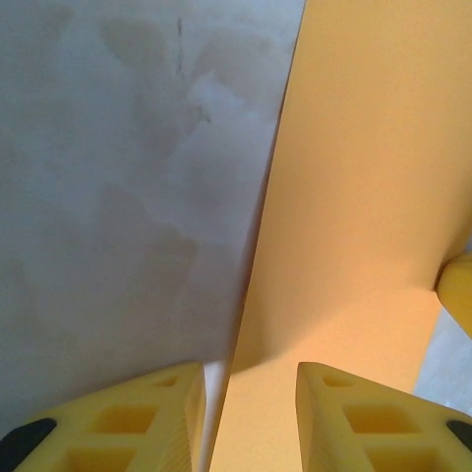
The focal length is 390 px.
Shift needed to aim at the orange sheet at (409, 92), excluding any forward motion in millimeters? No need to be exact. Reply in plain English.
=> Aiming the tool tip at the orange sheet without moving forward requires 41 millimeters right and 62 millimeters up.
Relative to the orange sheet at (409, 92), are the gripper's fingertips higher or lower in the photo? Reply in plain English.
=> The gripper's fingertips are lower in the photo.
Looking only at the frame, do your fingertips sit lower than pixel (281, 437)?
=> No.
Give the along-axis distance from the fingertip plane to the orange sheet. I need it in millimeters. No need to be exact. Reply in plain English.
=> In the pointing direction, the distance still to close between the jaws and the orange sheet is 36 millimeters.
